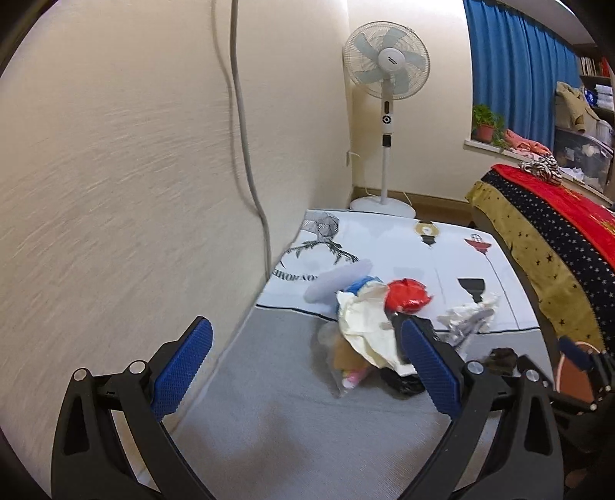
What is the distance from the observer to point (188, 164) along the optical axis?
0.186 metres

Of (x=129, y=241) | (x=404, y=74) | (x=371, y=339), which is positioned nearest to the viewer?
(x=129, y=241)

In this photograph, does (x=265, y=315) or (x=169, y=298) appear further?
(x=265, y=315)

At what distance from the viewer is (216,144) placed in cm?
22.0

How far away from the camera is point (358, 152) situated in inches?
55.09

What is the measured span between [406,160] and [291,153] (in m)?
1.188

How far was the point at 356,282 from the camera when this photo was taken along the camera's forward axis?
0.324 metres

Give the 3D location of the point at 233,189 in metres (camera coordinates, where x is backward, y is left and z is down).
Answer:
(-0.267, 0.089, -0.073)

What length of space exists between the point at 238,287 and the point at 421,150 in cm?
143.2

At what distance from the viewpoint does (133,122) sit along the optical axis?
118mm

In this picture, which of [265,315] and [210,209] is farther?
[265,315]

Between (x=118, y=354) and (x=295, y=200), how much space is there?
0.424m

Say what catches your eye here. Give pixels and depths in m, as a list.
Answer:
- wall [135,173]: 0.133 m
- cream bag [369,327]: 0.244 m

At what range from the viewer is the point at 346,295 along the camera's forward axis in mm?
271

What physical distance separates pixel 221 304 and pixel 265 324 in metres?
0.071

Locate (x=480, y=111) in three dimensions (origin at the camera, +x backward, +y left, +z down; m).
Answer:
(-1.141, -1.249, -1.012)

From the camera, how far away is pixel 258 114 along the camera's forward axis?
0.284m

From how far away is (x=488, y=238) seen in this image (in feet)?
1.480
